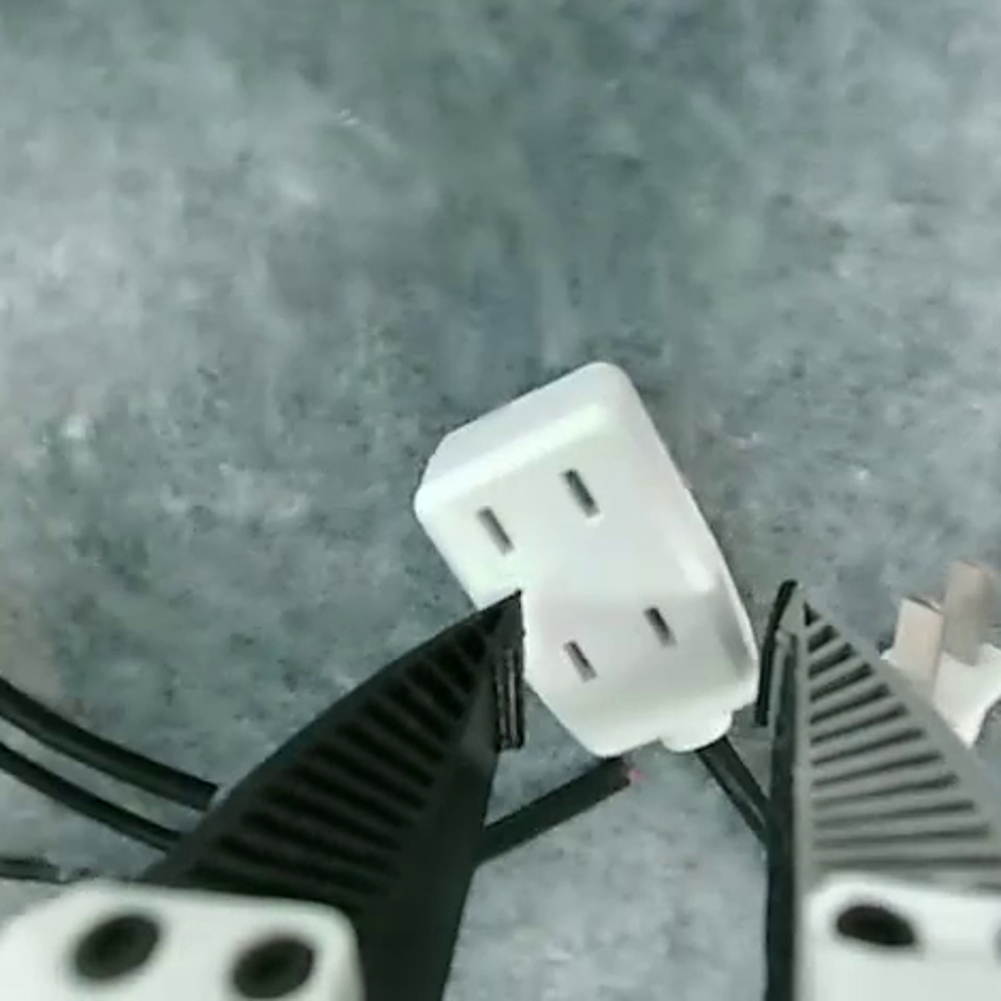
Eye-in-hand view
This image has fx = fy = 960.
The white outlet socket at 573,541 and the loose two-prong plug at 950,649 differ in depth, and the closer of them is the white outlet socket.
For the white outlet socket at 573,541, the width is 1 in.
